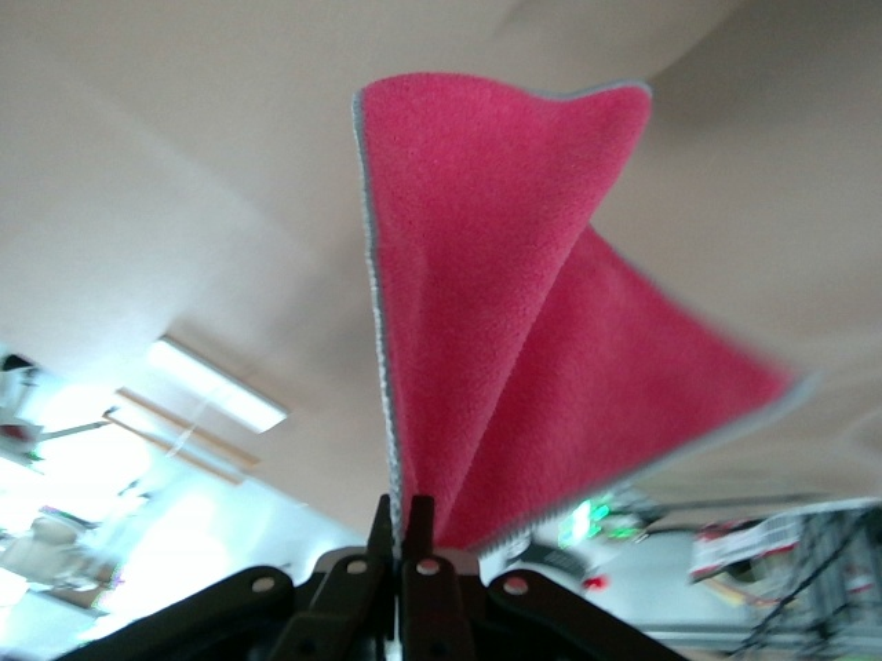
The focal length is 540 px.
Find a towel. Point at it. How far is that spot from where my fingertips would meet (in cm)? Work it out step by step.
Where the fingertips would meet: pixel (409, 526), depth ~ 16.4 cm
Towel: pixel (543, 375), depth ~ 19.7 cm
Ahead = object depth - fingertip depth = 19.7 - 16.4 = 3.3 cm
Right of the fingertips ~ 4.7 cm
Down from the fingertips ~ -4.4 cm
Straight-line distance = sqrt(ahead**2 + right**2 + down**2) = sqrt(3.3**2 + 4.7**2 + (-4.4)**2) = 7.2 cm
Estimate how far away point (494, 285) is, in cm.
18.6
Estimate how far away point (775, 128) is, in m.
0.377
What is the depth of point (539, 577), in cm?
11.1
